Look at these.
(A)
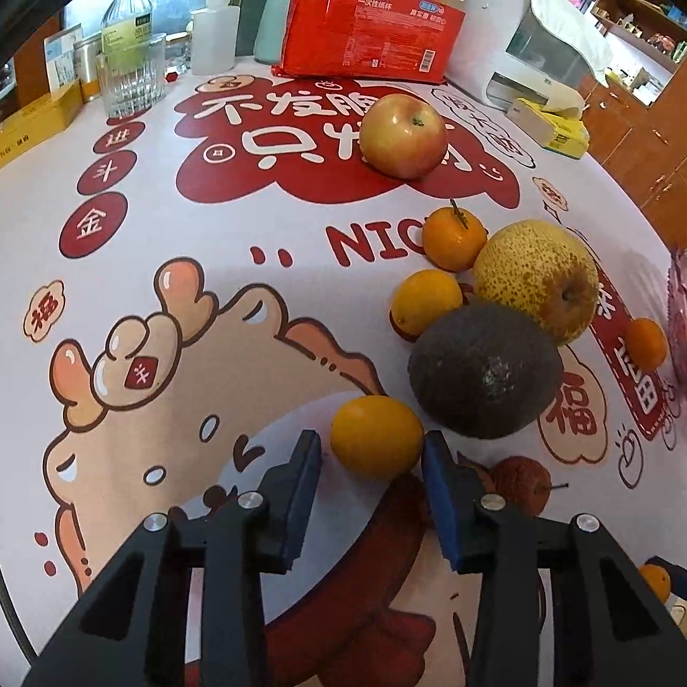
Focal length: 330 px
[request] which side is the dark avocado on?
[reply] right
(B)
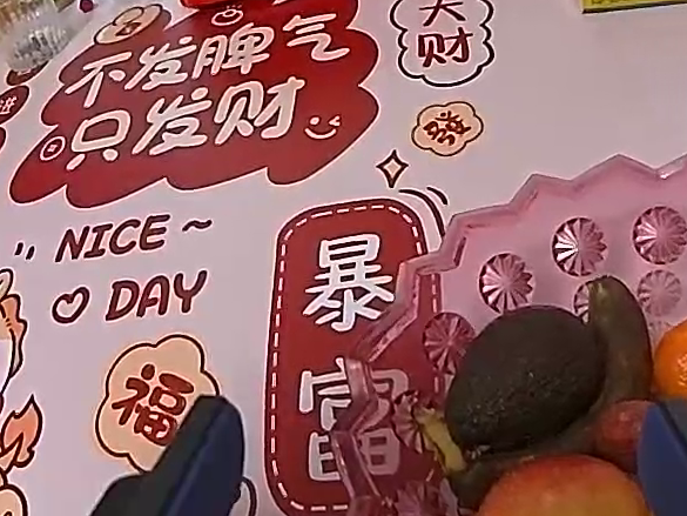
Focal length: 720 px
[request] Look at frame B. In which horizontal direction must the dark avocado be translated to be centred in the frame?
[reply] left
